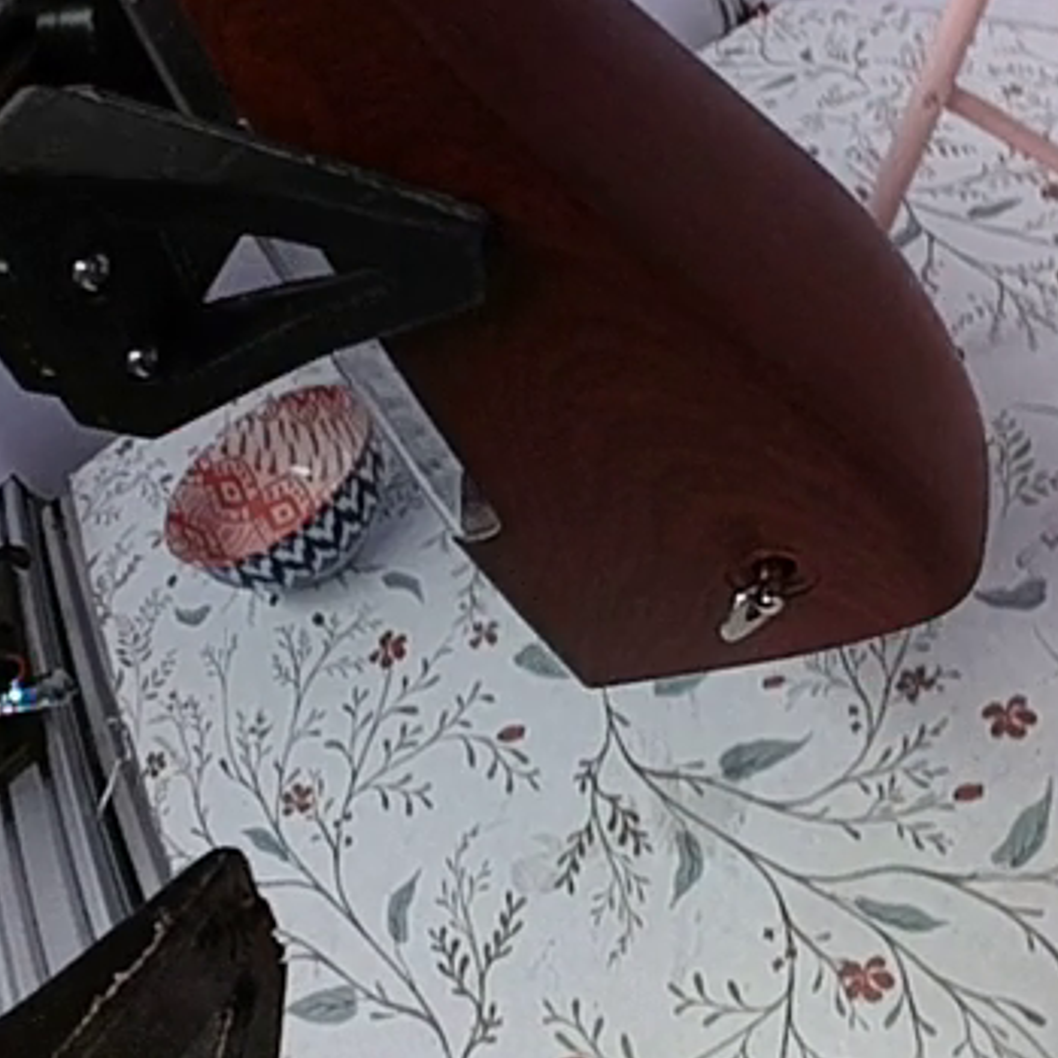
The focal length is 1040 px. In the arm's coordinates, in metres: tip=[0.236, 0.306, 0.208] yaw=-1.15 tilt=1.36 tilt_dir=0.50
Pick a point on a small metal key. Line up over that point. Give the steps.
Small metal key: at (750, 601)
Going straight down, the gripper lands: below the picture
Offset right in the picture: about -0.009 m
Offset up in the picture: about 0.096 m
Picture right, in the arm's axes = (cos(yaw), sin(yaw)) = (cos(-1.15), sin(-1.15)) = (0.408, -0.913)
Picture up, in the arm's axes = (-sin(yaw), cos(yaw)) = (0.913, 0.408)
Move = offset right * picture right + offset up * picture up = -0.009 * (0.408, -0.913) + 0.096 * (0.913, 0.408) = (0.084, 0.047) m
New position = tip + move = (0.236, 0.306) + (0.084, 0.047) = (0.320, 0.353) m
Length of the move = sqrt(0.084^2 + 0.047^2) = 0.096 m
Lined up already (within 0.02 m)? 0.096 >= 0.02, so no
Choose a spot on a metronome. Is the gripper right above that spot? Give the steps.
Metronome: at (607, 295)
Going straight down, the gripper lands: below the picture
Offset right in the picture: about -0.008 m
Offset up in the picture: about 0.097 m
Picture right, in the arm's axes = (cos(yaw), sin(yaw)) = (cos(-1.15), sin(-1.15)) = (0.408, -0.913)
Picture up, in the arm's axes = (-sin(yaw), cos(yaw)) = (0.913, 0.408)
Move = offset right * picture right + offset up * picture up = -0.008 * (0.408, -0.913) + 0.097 * (0.913, 0.408) = (0.085, 0.047) m
New position = tip + move = (0.236, 0.306) + (0.085, 0.047) = (0.321, 0.353) m
Length of the move = sqrt(0.085^2 + 0.047^2) = 0.097 m
Lined up (within 0.02 m)? 0.097 >= 0.02, so no
